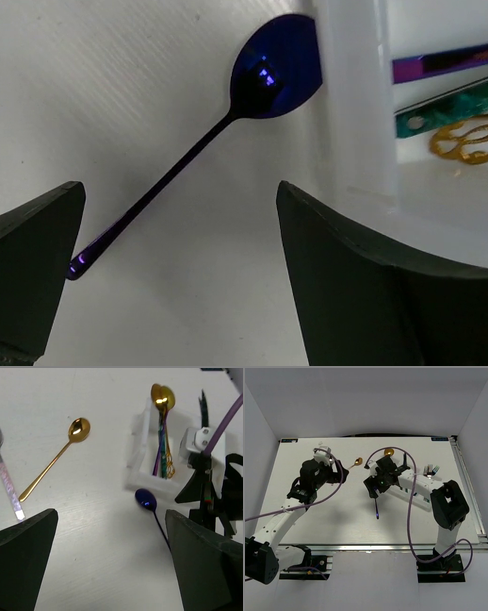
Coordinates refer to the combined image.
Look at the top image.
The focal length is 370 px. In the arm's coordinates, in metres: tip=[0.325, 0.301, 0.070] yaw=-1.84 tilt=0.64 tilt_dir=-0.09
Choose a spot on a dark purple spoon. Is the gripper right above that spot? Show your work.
Dark purple spoon: pixel (204, 144)
Going straight down, the gripper lands at: (196, 156)
Gap right in the image ≈ 0.004 m
Gap up in the image ≈ 0.006 m
Image right, in the arm's axes = (cos(yaw), sin(yaw)) = (cos(-1.84), sin(-1.84)) = (-0.266, -0.964)
Image up, in the arm's axes = (-sin(yaw), cos(yaw)) = (0.964, -0.266)
Move = gap right × image right + gap up × image up = 0.004 × (-0.266, -0.964) + 0.006 × (0.964, -0.266) = (0.005, -0.005) m
Target = tip + move = (0.325, 0.301) + (0.005, -0.005) = (0.330, 0.296) m
Length of the move = √(0.005² + (-0.005)²) = 0.007 m
Lined up (within 0.02 m)? 0.007 < 0.02, so yes
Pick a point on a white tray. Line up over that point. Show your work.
White tray: pixel (346, 59)
Going straight down, the gripper lands at: (196, 156)
Gap right in the image ≈ 0.064 m
Gap up in the image ≈ 0.052 m
Image right, in the arm's axes = (cos(yaw), sin(yaw)) = (cos(-1.84), sin(-1.84)) = (-0.266, -0.964)
Image up, in the arm's axes = (-sin(yaw), cos(yaw)) = (0.964, -0.266)
Move = gap right × image right + gap up × image up = 0.064 × (-0.266, -0.964) + 0.052 × (0.964, -0.266) = (0.033, -0.076) m
Target = tip + move = (0.325, 0.301) + (0.033, -0.076) = (0.358, 0.225) m
Length of the move = √(0.033² + (-0.076)²) = 0.083 m
Already lined up (within 0.02 m)? 0.083 ≥ 0.02, so no
